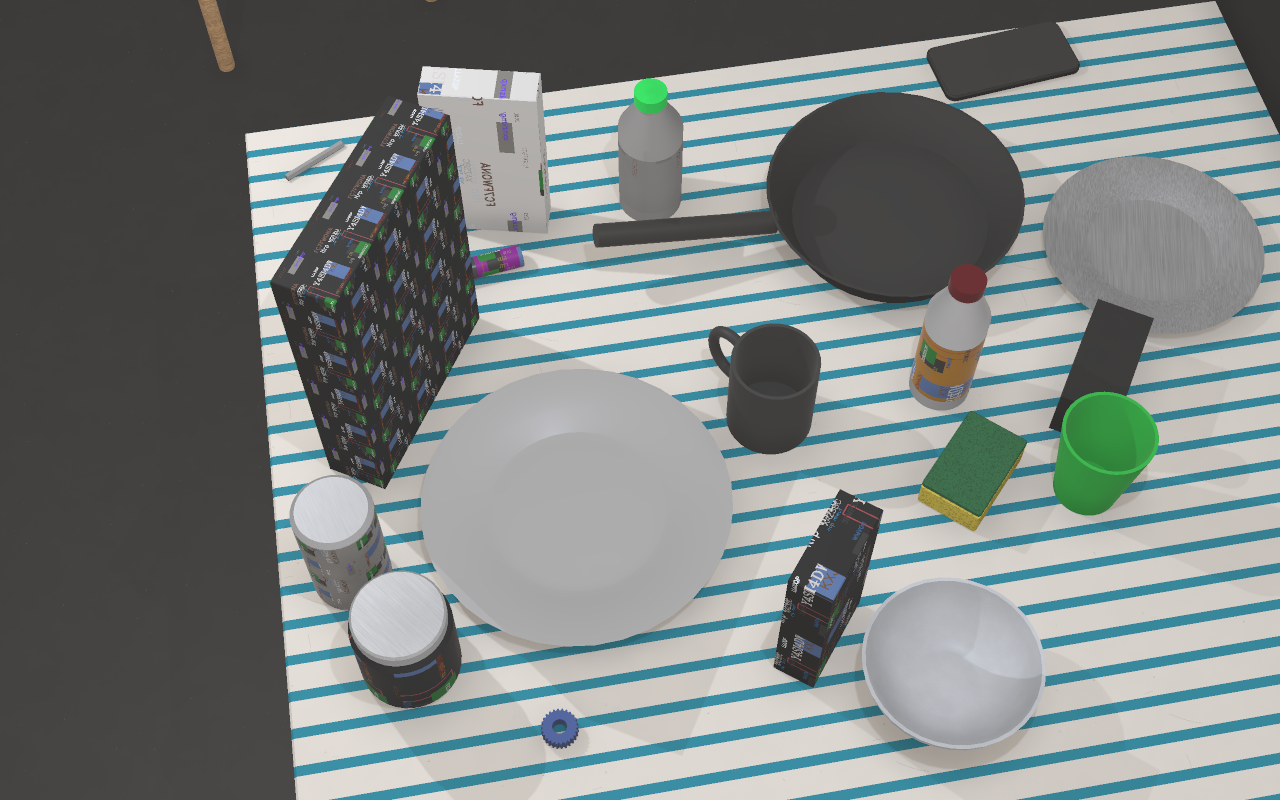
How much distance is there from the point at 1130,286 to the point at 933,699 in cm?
45.9

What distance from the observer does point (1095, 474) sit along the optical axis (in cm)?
138.7

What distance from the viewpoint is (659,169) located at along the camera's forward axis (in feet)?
5.120

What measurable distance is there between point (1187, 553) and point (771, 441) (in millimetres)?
363

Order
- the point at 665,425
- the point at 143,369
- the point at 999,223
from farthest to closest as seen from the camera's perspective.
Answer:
the point at 143,369, the point at 999,223, the point at 665,425

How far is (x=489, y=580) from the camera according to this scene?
4.670 ft

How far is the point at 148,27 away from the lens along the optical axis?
3.004 m

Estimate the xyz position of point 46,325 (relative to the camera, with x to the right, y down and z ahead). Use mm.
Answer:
(-930, -117, 2681)

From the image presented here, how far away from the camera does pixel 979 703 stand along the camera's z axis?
1374mm

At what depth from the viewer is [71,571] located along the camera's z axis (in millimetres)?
2462

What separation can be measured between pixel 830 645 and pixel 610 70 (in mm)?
1774

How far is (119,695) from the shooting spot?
2.364 m

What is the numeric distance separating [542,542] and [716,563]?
0.490ft

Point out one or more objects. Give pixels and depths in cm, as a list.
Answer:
- box (381, 291): 131.6 cm
- cup (1104, 445): 146.7 cm

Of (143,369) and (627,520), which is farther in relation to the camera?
(143,369)

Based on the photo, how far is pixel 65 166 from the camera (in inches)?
111.97

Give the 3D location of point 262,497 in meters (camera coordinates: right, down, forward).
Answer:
(-0.557, 0.144, 2.523)

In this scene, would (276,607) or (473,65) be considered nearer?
(276,607)
